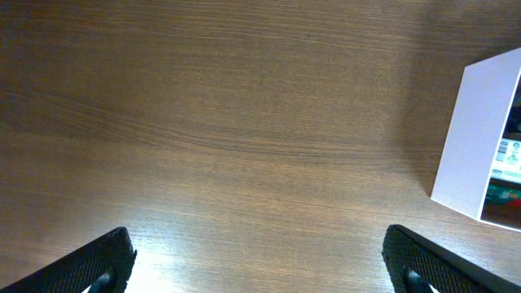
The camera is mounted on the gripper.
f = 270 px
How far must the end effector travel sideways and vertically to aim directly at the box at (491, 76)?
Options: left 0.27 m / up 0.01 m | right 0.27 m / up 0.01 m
right 0.27 m / up 0.01 m
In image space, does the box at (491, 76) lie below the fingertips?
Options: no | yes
no
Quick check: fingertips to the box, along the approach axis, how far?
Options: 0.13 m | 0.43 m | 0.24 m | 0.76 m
0.24 m
